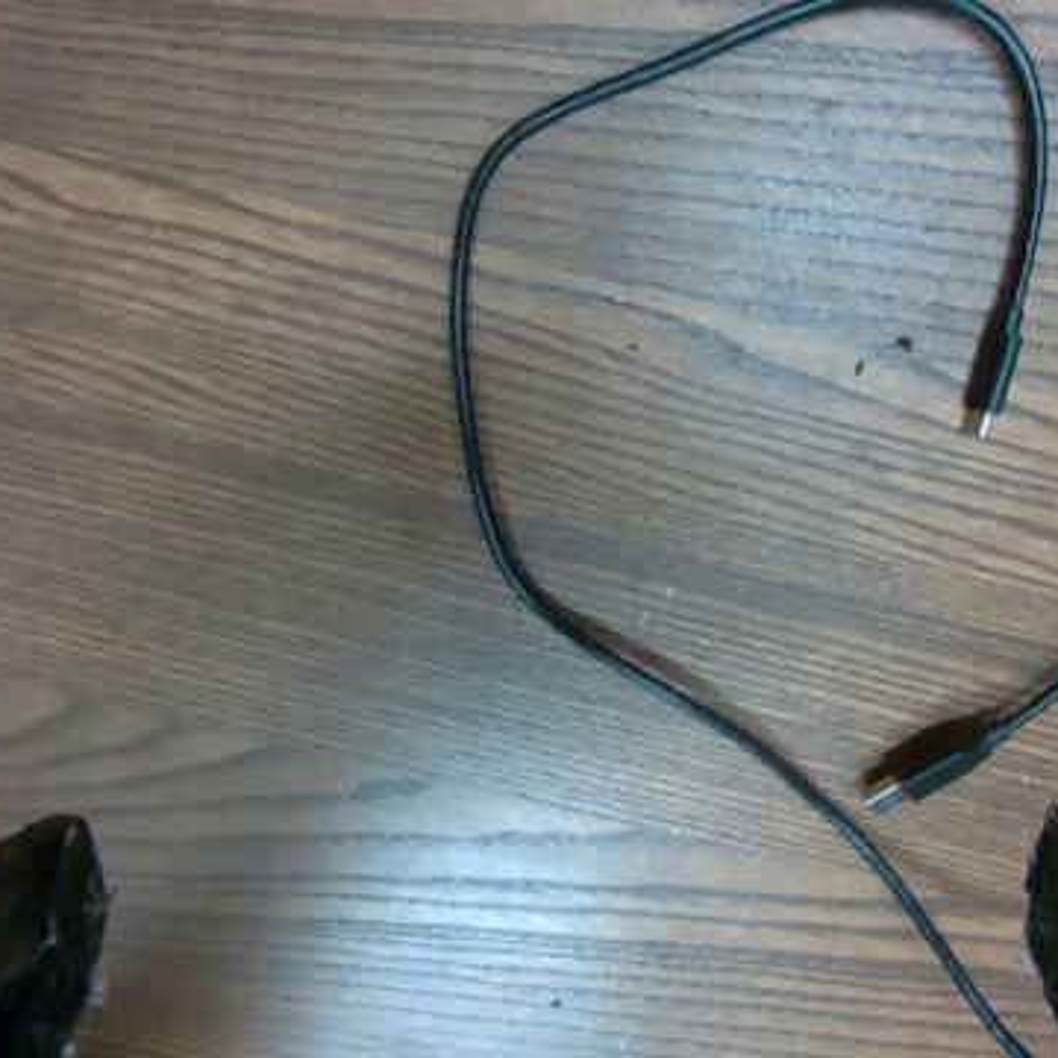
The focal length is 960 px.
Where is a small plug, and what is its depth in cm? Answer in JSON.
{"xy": [936, 759], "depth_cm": 29.7}
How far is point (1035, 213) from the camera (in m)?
0.26
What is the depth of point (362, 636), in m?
0.30
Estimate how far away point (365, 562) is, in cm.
29.2
